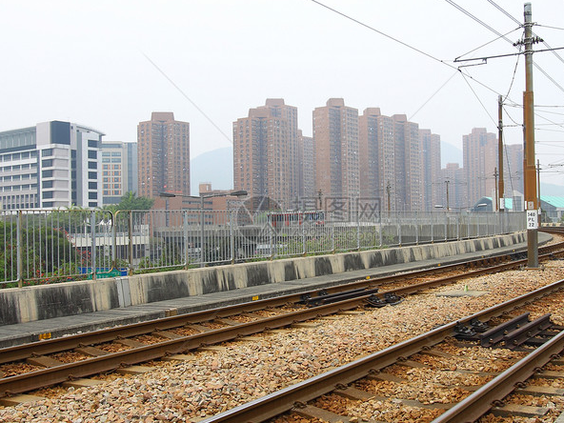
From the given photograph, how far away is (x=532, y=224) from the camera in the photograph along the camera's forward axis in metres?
21.2

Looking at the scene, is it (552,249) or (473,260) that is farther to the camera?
(552,249)

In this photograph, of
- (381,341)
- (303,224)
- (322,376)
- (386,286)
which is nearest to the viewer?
(322,376)

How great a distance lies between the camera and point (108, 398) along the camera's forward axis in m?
6.62

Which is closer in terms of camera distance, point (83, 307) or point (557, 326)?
point (557, 326)

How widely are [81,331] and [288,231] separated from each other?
30.5 ft

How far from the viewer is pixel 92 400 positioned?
6.59m

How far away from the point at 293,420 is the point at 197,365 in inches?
98.6

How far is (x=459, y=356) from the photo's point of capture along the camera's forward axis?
844cm

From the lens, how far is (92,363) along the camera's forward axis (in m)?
7.90

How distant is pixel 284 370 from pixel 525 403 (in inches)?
115

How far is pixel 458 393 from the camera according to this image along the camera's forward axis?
261 inches

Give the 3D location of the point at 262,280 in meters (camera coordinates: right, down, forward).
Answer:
(-0.55, 1.96, 17.27)

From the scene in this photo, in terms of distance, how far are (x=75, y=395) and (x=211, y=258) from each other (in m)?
9.37

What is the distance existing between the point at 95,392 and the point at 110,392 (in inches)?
6.8

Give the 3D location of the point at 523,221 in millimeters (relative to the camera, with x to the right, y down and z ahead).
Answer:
(19288, 804, 47787)

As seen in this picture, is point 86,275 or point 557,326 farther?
point 86,275

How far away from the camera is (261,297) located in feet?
48.2

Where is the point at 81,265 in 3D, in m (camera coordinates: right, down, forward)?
(-4.25, 1.15, 13.11)

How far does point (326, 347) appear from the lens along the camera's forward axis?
897 cm

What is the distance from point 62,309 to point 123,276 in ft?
5.95

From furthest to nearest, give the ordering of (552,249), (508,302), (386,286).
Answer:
(552,249)
(386,286)
(508,302)

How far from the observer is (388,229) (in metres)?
24.7
